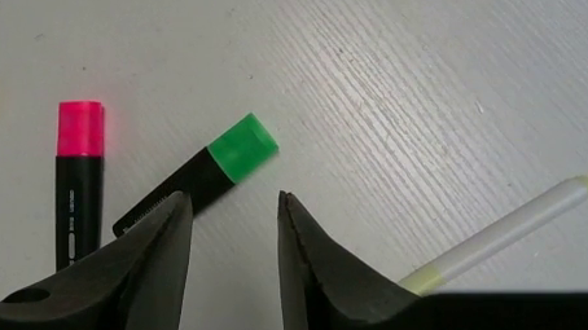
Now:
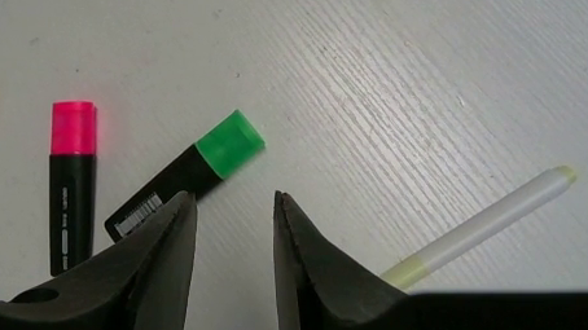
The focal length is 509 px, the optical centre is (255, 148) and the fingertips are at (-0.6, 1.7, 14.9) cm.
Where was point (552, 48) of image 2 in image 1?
[573, 55]
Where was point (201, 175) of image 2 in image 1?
[212, 179]
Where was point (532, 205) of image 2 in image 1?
[551, 214]
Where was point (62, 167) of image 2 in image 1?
[69, 169]
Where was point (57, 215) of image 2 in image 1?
[64, 218]
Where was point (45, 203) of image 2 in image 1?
[51, 206]
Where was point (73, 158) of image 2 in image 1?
[80, 160]
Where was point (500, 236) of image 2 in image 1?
[517, 245]
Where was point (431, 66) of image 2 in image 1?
[450, 71]
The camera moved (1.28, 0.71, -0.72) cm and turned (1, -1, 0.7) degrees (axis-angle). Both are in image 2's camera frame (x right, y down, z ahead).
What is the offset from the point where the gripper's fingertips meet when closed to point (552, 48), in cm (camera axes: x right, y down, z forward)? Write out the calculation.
In image 1: (573, 55)
Lens distortion: small
Without the rotation = (573, 55) rotated by (-1, 1, -0.7) degrees = (583, 59)
Parallax in x = 583 - 552 = 31 px
Pixels from centre = 583 - 255 = 328 px
Depth = (focal length × move right - pixels from centre × move ahead) / parallax = (509 × 1.28 - 328 × (-0.72)) / 31 = (651.52 - (-236.16)) / 31 = 887.68 / 31 = 28.6 cm
Right of the camera ≈ 16.9 cm
Down from the camera ≈ -5.7 cm
From the fingertips = (right, down, depth) - fingertips = (16.9, -5.7, 28.6) - (-0.6, 1.7, 14.9) = (17.5, -7.4, 13.7) cm
Between the fingers? no
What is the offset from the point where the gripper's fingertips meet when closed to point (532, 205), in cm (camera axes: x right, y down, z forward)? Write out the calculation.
In image 1: (551, 214)
Lens distortion: small
Without the rotation = (551, 214) rotated by (-1, 1, -0.7) degrees = (565, 220)
Parallax in x = 565 - 532 = 33 px
Pixels from centre = 565 - 255 = 310 px
Depth = (focal length × move right - pixels from centre × move ahead) / parallax = (509 × 1.28 - 310 × (-0.72)) / 33 = (651.52 - (-223.2)) / 33 = 874.72 / 33 = 26.5 cm
Right of the camera ≈ 14.6 cm
Down from the camera ≈ 3.0 cm
From the fingertips = (right, down, depth) - fingertips = (14.6, 3.0, 26.5) - (-0.6, 1.7, 14.9) = (15.2, 1.3, 11.6) cm
Between the fingers? no
